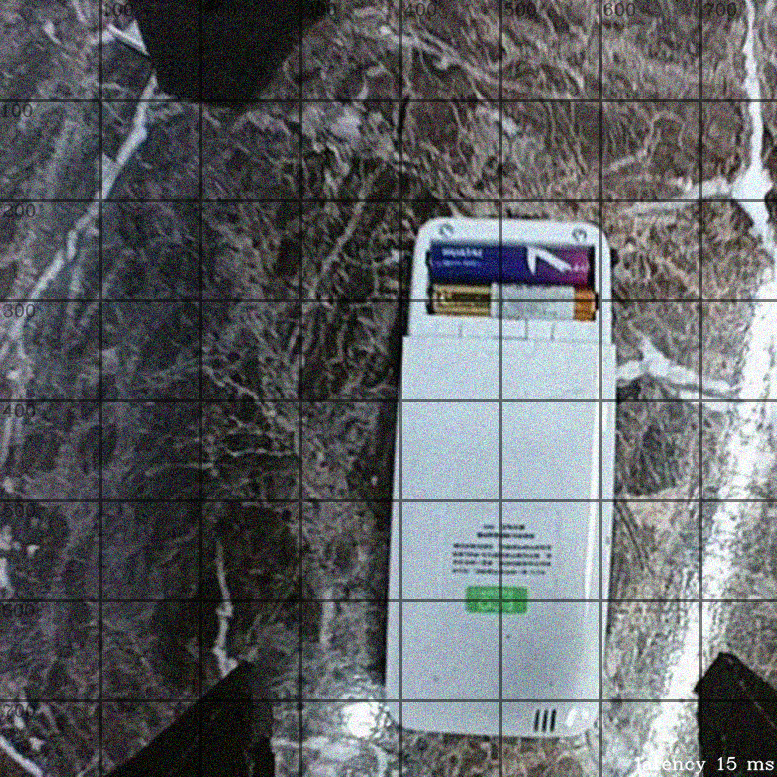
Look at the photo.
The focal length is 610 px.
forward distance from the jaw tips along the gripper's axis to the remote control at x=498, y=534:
53 mm
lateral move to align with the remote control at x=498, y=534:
right by 3 mm
